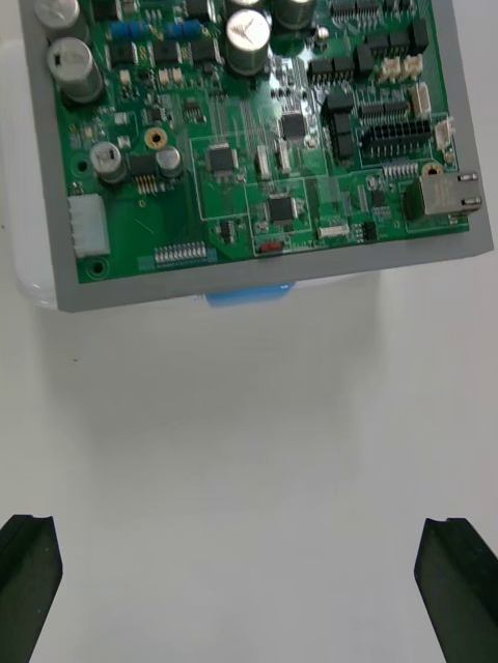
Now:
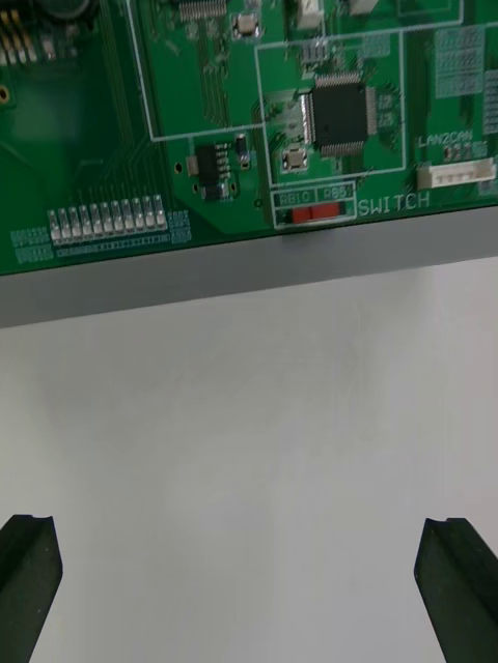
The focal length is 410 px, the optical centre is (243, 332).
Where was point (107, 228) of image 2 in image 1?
[179, 255]
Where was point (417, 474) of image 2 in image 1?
[396, 502]
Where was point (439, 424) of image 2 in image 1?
[407, 455]
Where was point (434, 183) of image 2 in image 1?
[325, 235]
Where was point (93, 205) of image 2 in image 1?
[174, 245]
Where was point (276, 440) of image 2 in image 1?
[274, 468]
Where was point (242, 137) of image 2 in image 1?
[239, 218]
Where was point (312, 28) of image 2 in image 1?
[267, 178]
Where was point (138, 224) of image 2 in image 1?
[193, 253]
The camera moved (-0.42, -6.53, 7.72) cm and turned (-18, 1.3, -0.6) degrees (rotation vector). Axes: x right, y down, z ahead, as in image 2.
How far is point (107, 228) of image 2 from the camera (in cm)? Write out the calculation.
Match in image 1: (179, 255)
Lens distortion: small
With the camera's turn undone = (179, 255) rotated by (18, -1.3, 0.6) degrees = (163, 107)
Shift in y = 107 - 228 = -121 px
Pixels from centre = 107 - 332 = -225 px
Depth = (focal length * move down - pixels from centre * move ahead) / shift = (410 * (-6.53) - (-225) * 7.72) / (-121) = (-2677.3 - (-1737)) / (-121) = -940.3 / (-121) = 7.8 cm
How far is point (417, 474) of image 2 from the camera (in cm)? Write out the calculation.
Match in image 1: (396, 502)
Lens distortion: small
With the camera's turn undone = (396, 502) rotated by (18, -1.3, 0.6) degrees = (374, 365)
Shift in y = 365 - 474 = -109 px
Pixels from centre = 365 - 332 = 33 px
Depth = (focal length * move down - pixels from centre * move ahead) / shift = (410 * (-6.53) - 33 * 7.72) / (-109) = (-2677.3 - 254.76) / (-109) = -2932.06 / (-109) = 26.9 cm
